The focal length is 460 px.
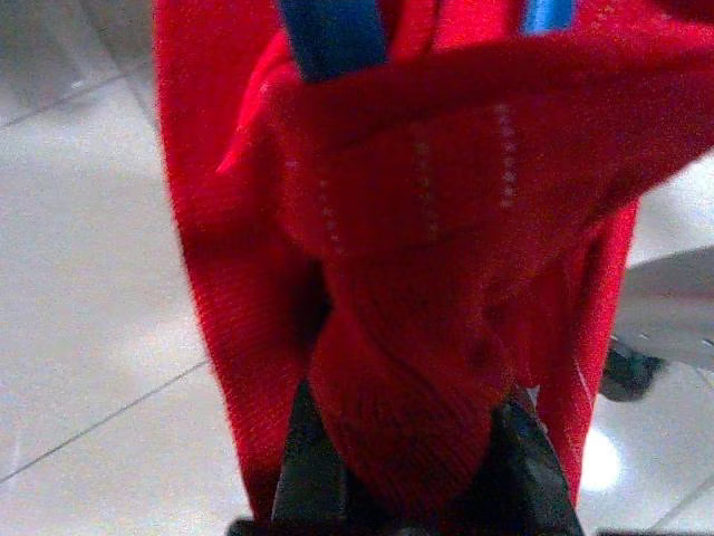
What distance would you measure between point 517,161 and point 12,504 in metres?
0.82

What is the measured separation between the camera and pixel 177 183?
80mm

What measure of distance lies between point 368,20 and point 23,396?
803 mm

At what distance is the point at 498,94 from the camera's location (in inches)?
2.02

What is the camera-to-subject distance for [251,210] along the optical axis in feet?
0.26

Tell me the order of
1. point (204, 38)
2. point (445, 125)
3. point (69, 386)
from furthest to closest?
point (69, 386) > point (204, 38) > point (445, 125)

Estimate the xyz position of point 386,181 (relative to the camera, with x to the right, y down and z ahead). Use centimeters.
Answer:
(0.3, -1.1, 5.3)

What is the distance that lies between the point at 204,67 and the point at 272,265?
38mm

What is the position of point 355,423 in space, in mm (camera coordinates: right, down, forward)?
(-1, 19, 57)

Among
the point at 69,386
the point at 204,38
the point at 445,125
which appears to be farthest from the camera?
the point at 69,386

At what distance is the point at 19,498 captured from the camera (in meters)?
0.62

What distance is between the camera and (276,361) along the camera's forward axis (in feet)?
0.27

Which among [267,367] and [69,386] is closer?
[267,367]

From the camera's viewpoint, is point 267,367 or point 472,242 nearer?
point 472,242

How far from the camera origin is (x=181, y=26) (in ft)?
0.26

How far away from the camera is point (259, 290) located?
80mm

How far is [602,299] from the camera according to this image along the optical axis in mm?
96

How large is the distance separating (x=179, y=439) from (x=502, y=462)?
0.69 metres

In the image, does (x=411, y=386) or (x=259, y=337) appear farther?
(x=259, y=337)

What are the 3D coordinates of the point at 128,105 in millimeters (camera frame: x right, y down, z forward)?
(-413, -298, 789)

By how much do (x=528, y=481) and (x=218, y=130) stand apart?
0.245 feet

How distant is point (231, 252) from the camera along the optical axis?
3.11 inches
